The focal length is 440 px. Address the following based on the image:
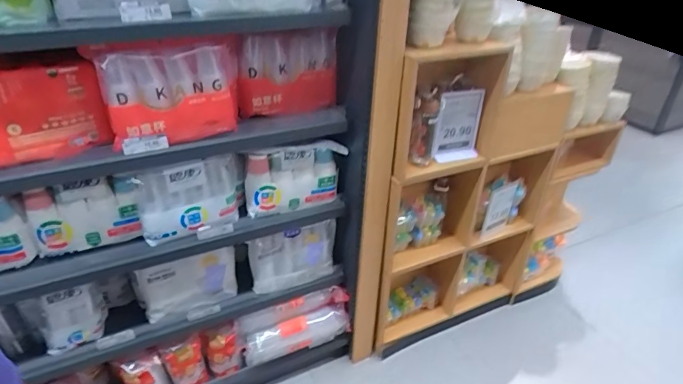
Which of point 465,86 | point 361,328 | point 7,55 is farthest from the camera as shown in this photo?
point 361,328

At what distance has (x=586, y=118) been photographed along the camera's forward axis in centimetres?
147.7

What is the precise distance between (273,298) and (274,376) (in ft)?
1.158

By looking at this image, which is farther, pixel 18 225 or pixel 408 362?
pixel 408 362

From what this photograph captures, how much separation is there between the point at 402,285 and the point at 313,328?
0.497 meters

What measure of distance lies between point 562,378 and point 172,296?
150.8cm

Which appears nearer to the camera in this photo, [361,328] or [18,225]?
[18,225]

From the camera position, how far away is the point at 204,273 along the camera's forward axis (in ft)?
4.526

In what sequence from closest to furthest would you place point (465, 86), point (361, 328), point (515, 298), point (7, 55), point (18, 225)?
point (7, 55), point (18, 225), point (465, 86), point (361, 328), point (515, 298)

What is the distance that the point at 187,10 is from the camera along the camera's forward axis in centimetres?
106.3

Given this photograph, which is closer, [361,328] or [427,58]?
[427,58]

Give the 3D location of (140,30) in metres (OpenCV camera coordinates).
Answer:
(-0.447, -0.359, 0.986)

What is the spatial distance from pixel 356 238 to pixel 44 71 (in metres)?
0.996

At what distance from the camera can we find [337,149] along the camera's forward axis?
1387 millimetres

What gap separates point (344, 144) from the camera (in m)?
1.377

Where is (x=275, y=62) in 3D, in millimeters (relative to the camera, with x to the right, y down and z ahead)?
(-187, -366, 1252)

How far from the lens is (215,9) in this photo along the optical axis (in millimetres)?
1078

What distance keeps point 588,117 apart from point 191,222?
4.308 ft

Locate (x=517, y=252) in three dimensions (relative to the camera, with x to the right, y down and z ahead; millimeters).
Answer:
(726, 251, 1829)

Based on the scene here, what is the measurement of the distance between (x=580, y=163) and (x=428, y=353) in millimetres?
936

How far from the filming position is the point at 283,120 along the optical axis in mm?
1299

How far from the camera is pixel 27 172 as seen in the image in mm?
1036

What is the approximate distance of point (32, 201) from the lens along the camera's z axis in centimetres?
114.0
